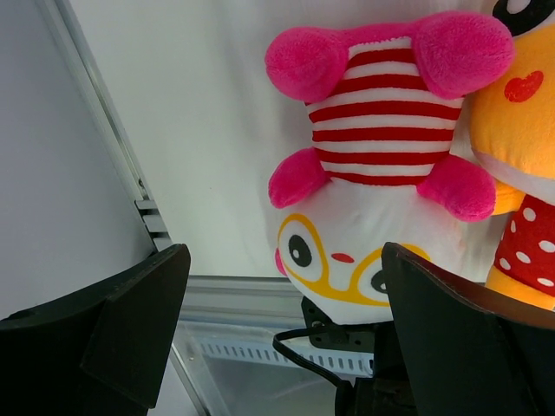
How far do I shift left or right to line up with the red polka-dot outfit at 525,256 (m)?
0.146 m right
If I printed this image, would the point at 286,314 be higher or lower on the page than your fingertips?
lower
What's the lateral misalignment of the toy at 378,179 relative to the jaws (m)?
0.050 m right
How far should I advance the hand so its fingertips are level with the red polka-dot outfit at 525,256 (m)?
0.028 m
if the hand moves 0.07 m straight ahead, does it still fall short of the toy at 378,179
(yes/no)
no
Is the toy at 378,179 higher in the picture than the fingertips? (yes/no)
yes
